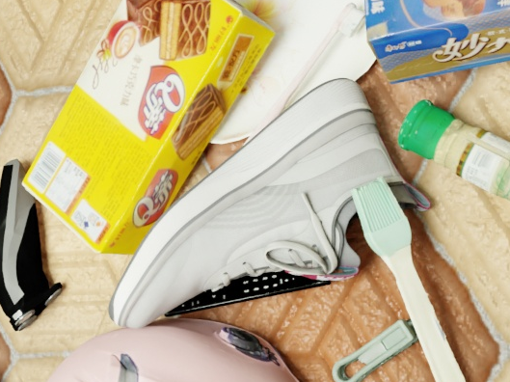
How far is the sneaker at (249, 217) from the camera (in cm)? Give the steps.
Opposite edges: (117, 324), (373, 113)
Actual span across the line of sight ≈ 25.6 cm
Apparent span = sqrt((373 - 117)^2 + (324 - 113)^2) = 332 px
Focal length ≈ 880 px
Distance = focal length * actual span / apparent span = 880 * 25.6 / 332 = 67.9 cm
